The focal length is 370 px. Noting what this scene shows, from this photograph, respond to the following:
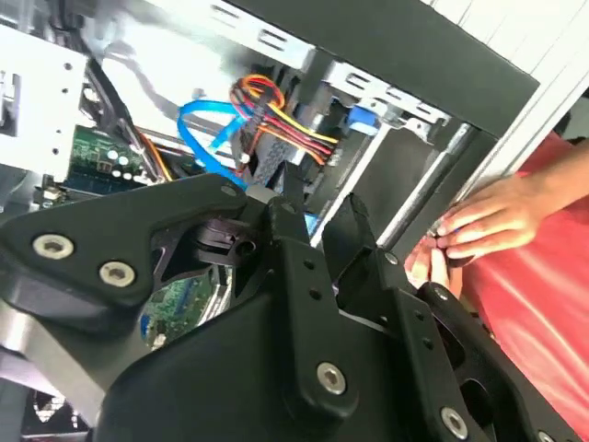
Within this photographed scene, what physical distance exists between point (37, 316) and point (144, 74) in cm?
29.2

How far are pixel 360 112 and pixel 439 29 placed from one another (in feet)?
0.181

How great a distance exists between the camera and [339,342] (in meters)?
0.071

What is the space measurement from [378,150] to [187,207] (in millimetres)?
244

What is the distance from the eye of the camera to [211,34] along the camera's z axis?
301 mm

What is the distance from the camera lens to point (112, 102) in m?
0.198

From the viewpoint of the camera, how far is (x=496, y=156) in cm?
47.4

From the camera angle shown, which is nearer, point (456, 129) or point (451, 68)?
point (451, 68)

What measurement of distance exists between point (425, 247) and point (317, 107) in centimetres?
35.3

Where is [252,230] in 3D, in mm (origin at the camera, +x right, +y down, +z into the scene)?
(-12, 3, 107)

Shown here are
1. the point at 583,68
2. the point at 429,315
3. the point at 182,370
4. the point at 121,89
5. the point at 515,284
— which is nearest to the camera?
the point at 182,370

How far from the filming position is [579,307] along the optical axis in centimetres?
55.6

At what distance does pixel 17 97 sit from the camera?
0.151 meters

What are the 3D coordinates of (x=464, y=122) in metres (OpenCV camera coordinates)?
(0.100, -0.056, 0.212)

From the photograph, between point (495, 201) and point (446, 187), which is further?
point (495, 201)

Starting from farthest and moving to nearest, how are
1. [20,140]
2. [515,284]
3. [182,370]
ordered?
[515,284] → [20,140] → [182,370]

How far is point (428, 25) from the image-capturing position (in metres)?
0.167

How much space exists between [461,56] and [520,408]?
162mm

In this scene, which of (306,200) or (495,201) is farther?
(495,201)

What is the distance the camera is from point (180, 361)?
0.061 meters

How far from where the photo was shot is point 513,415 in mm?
82

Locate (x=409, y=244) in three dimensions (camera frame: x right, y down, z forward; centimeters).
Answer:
(8.1, 1.8, 25.5)
